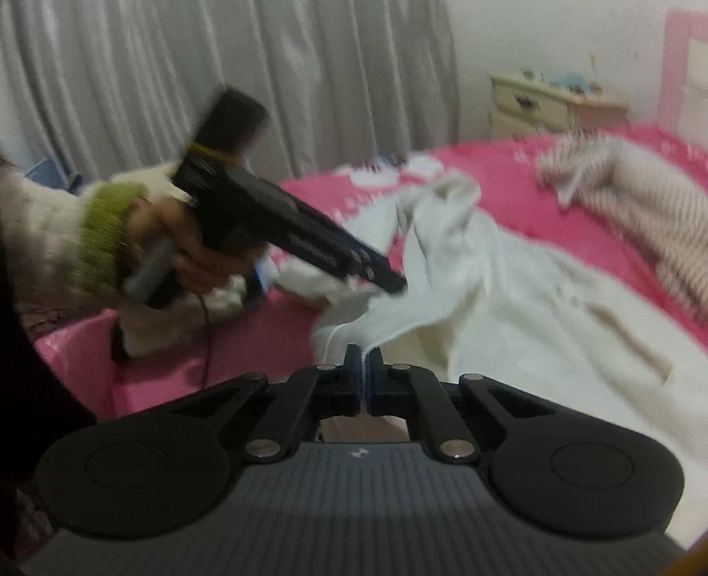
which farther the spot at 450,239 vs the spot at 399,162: The spot at 399,162
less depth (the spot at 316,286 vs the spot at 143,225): The spot at 143,225
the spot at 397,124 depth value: 134 centimeters
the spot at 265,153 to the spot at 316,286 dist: 111 centimeters
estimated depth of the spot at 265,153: 126 centimeters
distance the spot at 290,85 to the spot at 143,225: 114 centimeters
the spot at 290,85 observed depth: 112 centimeters
